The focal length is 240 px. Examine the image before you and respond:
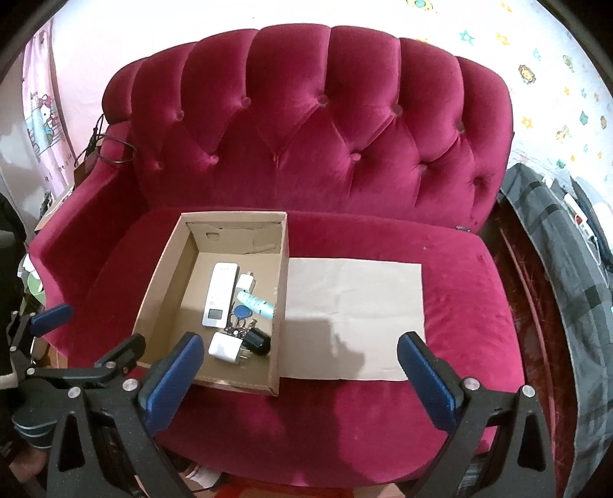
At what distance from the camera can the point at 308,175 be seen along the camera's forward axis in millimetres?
547

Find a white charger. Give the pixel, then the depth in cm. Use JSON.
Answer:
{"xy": [225, 347], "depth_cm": 35.6}

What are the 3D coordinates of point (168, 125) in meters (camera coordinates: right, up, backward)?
(-0.362, 0.380, -0.484)

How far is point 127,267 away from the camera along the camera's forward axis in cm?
48.3

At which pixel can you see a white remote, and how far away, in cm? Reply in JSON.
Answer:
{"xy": [219, 293], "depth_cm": 42.4}

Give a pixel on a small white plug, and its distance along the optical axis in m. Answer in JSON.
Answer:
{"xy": [245, 284], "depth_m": 0.432}

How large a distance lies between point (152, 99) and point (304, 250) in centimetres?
60.3

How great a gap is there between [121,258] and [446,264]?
0.830 m

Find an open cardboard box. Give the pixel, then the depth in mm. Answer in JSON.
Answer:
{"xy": [161, 284], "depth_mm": 355}

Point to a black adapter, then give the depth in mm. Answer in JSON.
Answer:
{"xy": [259, 342], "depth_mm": 357}

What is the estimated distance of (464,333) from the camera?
39.3cm

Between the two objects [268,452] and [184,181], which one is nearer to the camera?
[268,452]

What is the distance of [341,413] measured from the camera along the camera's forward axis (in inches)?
12.62

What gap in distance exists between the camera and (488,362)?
1.144 ft

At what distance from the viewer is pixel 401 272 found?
1.533 feet

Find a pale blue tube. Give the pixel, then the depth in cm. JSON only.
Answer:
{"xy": [256, 303], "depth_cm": 40.7}

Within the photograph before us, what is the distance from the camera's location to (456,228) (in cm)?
58.8

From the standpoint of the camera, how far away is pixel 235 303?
432 millimetres

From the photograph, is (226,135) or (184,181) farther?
(184,181)

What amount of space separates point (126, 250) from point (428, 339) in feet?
2.489

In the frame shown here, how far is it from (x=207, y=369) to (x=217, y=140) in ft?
1.706

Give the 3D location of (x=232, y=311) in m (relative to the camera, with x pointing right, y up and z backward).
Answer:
(-0.129, -0.086, -0.420)

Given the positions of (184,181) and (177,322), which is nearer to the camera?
(177,322)
